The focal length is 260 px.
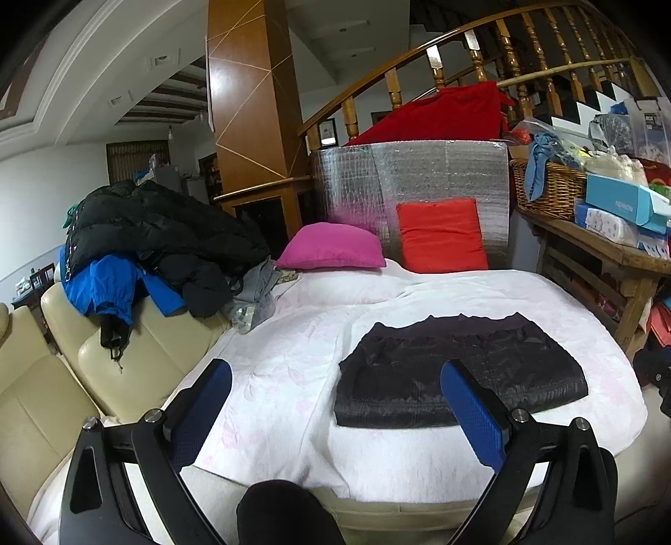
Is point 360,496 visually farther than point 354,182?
No

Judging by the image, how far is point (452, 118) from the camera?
948 mm

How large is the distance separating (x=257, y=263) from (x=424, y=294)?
61.1 cm

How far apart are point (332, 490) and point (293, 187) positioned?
1.123m

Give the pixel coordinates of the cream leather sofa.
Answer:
(109, 369)

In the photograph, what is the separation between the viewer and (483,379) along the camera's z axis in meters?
0.372

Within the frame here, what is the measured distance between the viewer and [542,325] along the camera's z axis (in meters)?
0.548

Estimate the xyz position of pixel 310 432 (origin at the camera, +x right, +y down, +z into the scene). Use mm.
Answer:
(-42, 256, 405)

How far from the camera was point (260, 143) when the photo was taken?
102.5cm

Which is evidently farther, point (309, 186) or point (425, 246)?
point (309, 186)

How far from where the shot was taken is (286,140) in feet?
3.435

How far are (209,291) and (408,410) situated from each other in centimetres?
61.1

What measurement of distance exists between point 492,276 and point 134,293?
124.1 cm

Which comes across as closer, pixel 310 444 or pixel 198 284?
pixel 310 444

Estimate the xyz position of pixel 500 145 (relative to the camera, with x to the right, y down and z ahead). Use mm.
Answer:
(784, -675, 887)

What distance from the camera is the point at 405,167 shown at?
1.116 meters

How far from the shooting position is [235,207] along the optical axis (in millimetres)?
1164

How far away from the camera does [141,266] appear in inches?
22.95
